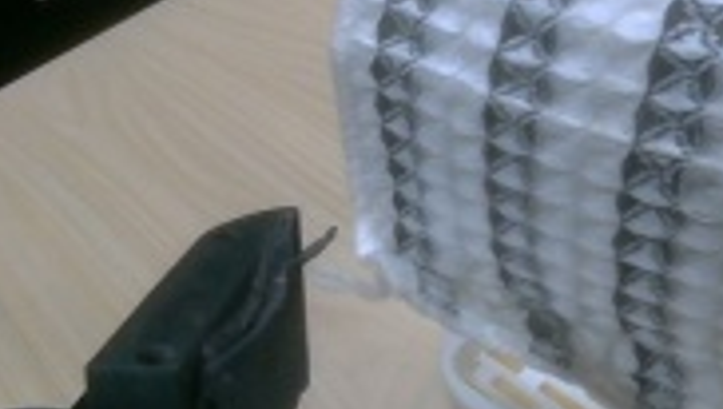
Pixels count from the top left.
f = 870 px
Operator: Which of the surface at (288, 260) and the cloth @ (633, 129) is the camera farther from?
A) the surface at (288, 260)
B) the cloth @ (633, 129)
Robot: B) the cloth @ (633, 129)
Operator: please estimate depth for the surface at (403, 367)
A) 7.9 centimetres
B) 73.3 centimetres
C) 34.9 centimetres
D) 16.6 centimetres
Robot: C) 34.9 centimetres
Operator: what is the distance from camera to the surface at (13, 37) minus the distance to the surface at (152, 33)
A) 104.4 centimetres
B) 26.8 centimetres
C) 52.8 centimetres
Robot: C) 52.8 centimetres
